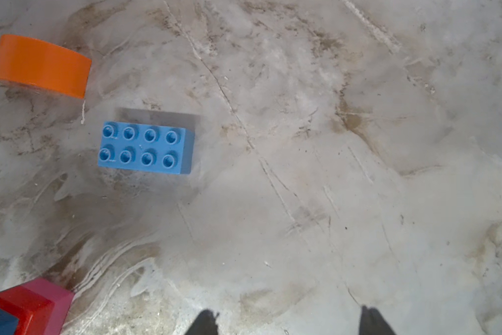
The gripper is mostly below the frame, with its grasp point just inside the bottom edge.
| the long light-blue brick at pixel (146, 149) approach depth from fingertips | 15.1 centimetres |
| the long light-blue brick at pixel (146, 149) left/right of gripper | left |
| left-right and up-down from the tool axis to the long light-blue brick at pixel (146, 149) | 10.8 centimetres left and 2.9 centimetres down |
